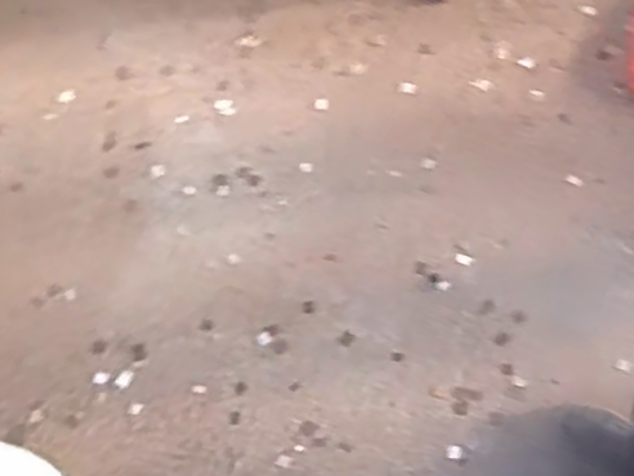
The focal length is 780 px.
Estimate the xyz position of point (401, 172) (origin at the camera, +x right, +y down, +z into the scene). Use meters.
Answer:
(0.178, -0.136, 1.621)

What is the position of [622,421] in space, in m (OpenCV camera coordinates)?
(0.561, 0.339, 1.368)

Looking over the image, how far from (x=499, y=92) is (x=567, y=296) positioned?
467mm

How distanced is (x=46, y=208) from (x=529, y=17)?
3.571 ft

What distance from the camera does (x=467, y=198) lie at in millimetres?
1591

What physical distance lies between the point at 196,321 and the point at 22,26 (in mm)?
768

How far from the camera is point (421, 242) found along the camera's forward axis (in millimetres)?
1583

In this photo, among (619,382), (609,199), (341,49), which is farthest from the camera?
(341,49)

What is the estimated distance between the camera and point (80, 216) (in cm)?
170.1

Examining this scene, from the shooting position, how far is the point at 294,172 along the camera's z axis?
5.494 feet

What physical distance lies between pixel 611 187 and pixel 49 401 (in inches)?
46.95

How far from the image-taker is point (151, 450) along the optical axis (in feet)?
5.171

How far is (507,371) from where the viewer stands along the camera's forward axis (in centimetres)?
147.2

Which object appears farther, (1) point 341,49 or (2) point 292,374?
(1) point 341,49

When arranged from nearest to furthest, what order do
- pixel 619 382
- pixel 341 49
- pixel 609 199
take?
pixel 619 382 → pixel 609 199 → pixel 341 49

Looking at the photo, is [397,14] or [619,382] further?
[397,14]

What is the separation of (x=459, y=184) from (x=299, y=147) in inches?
13.60

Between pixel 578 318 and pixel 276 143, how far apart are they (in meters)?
0.723

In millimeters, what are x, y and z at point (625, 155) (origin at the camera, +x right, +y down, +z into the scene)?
(649, -175, 1570)

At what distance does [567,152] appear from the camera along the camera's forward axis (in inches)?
62.71

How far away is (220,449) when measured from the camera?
154.5 cm

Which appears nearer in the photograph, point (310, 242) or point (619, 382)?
point (619, 382)

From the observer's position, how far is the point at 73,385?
1639 millimetres
